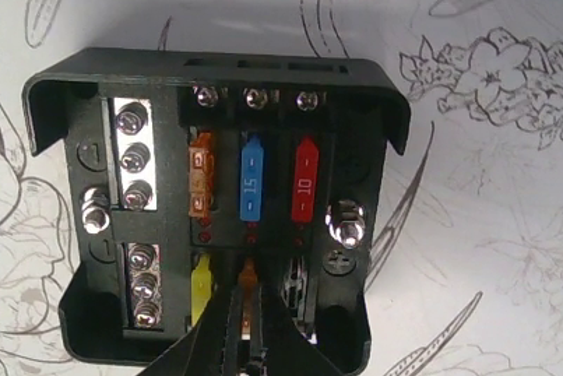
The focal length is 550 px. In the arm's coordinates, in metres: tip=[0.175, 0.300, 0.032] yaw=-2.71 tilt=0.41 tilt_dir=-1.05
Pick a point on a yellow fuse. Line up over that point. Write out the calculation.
Yellow fuse: at (201, 277)
Spot straight below the gripper: (238, 241)
Offset right in the picture ≈ -0.007 m
Offset up in the picture ≈ 0.006 m, after correcting for the viewing angle (in raw pixels, the point is below the landing spot)
Picture right, in the arm's axes = (cos(yaw), sin(yaw)) = (cos(-2.71), sin(-2.71)) = (-0.908, -0.418)
Picture up, in the arm's axes = (-sin(yaw), cos(yaw)) = (0.418, -0.908)
Move = offset right × picture right + offset up × picture up = -0.007 × (-0.908, -0.418) + 0.006 × (0.418, -0.908) = (0.009, -0.003) m
New position = tip + move = (0.175, 0.300) + (0.009, -0.003) = (0.184, 0.297) m
Distance to move = √(0.009² + (-0.003)²) = 0.009 m
Already lined up (within 0.02 m)? 0.009 < 0.02, so yes
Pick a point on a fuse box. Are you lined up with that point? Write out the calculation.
Fuse box: at (221, 165)
Spot straight below the gripper: (238, 241)
Offset right in the picture ≈ -0.002 m
Offset up in the picture ≈ 0.035 m
Picture right, in the arm's axes = (cos(yaw), sin(yaw)) = (cos(-2.71), sin(-2.71)) = (-0.908, -0.418)
Picture up, in the arm's axes = (-sin(yaw), cos(yaw)) = (0.418, -0.908)
Move = offset right × picture right + offset up × picture up = -0.002 × (-0.908, -0.418) + 0.035 × (0.418, -0.908) = (0.016, -0.031) m
New position = tip + move = (0.175, 0.300) + (0.016, -0.031) = (0.191, 0.269) m
Distance to move = √(0.016² + (-0.031)²) = 0.035 m
Lined up (within 0.02 m)? 0.035 ≥ 0.02, so no
